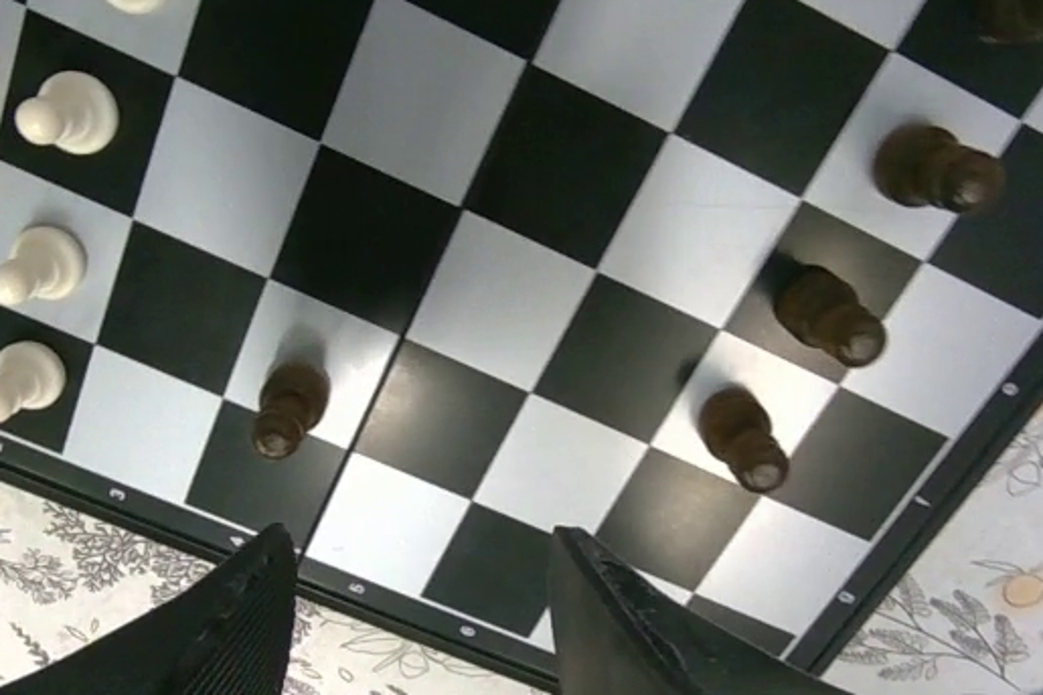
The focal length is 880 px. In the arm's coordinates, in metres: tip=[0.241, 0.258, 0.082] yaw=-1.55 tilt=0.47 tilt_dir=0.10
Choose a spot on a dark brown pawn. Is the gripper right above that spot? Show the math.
Dark brown pawn: pixel (734, 424)
Where the gripper would land: (437, 409)
Offset right in the picture ≈ 0.066 m
Offset up in the picture ≈ 0.001 m
Picture right, in the arm's axes = (cos(yaw), sin(yaw)) = (cos(-1.55), sin(-1.55)) = (0.021, -1.000)
Picture up, in the arm's axes = (-sin(yaw), cos(yaw)) = (1.000, 0.021)
Move = offset right × picture right + offset up × picture up = 0.066 × (0.021, -1.000) + 0.001 × (1.000, 0.021) = (0.002, -0.066) m
Target = tip + move = (0.241, 0.258) + (0.002, -0.066) = (0.243, 0.192) m
Distance to move = √(0.002² + (-0.066)²) = 0.066 m
Lined up (within 0.02 m)? 0.066 ≥ 0.02, so no
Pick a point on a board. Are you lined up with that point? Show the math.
Board: pixel (476, 163)
Where the gripper would land: (437, 409)
Offset right in the picture ≈ 0.009 m
Offset up in the picture ≈ 0.055 m
Picture right, in the arm's axes = (cos(yaw), sin(yaw)) = (cos(-1.55), sin(-1.55)) = (0.021, -1.000)
Picture up, in the arm's axes = (-sin(yaw), cos(yaw)) = (1.000, 0.021)
Move = offset right × picture right + offset up × picture up = 0.009 × (0.021, -1.000) + 0.055 × (1.000, 0.021) = (0.055, -0.008) m
Target = tip + move = (0.241, 0.258) + (0.055, -0.008) = (0.296, 0.250) m
Distance to move = √(0.055² + (-0.008)²) = 0.056 m
Lined up (within 0.02 m)? 0.056 ≥ 0.02, so no
